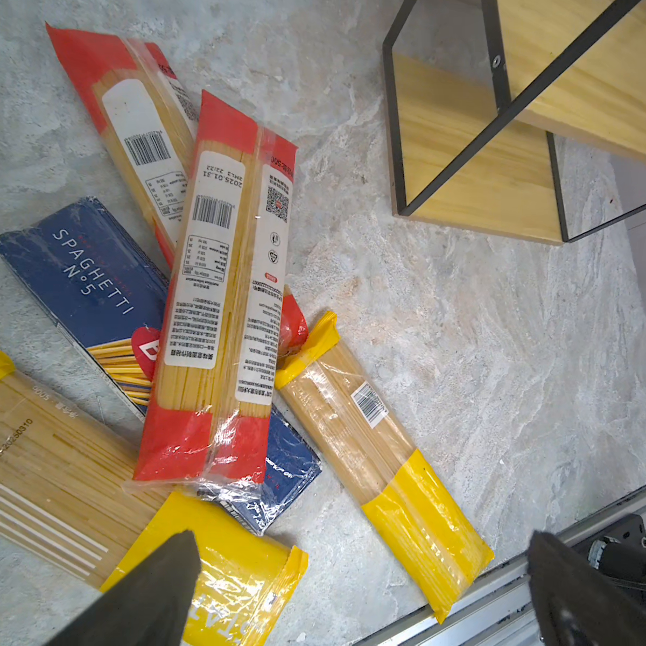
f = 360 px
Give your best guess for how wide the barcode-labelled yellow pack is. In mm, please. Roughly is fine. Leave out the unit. 77
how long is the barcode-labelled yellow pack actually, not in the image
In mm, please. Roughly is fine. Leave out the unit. 280
